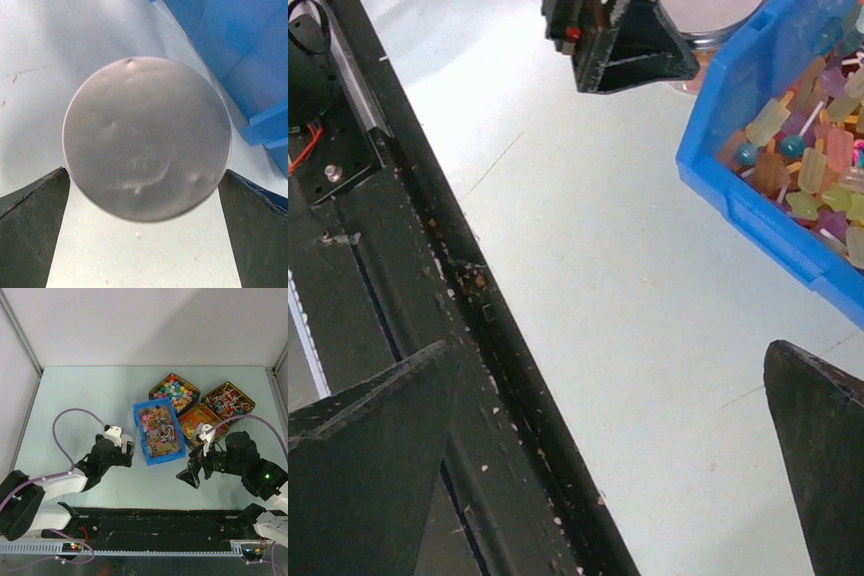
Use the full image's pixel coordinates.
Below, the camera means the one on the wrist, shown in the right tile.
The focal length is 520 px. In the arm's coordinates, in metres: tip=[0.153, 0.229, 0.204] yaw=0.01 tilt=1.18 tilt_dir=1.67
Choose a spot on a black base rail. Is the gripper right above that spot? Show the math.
Black base rail: pixel (458, 313)
Going straight down, the gripper lands at: (683, 398)
Offset right in the image ≈ -0.160 m
Offset up in the image ≈ 0.066 m
Image right, in the arm's axes = (cos(yaw), sin(yaw)) = (cos(0.01), sin(0.01)) = (1.000, 0.010)
Image up, in the arm's axes = (-sin(yaw), cos(yaw)) = (-0.010, 1.000)
Move = offset right × image right + offset up × image up = -0.160 × (1.000, 0.010) + 0.066 × (-0.010, 1.000) = (-0.161, 0.064) m
Goal = tip + move = (0.153, 0.229) + (-0.161, 0.064) = (-0.008, 0.293) m
Length of the move = √((-0.161)² + 0.064²) = 0.173 m
Lined up (within 0.02 m)? 0.173 ≥ 0.02, so no
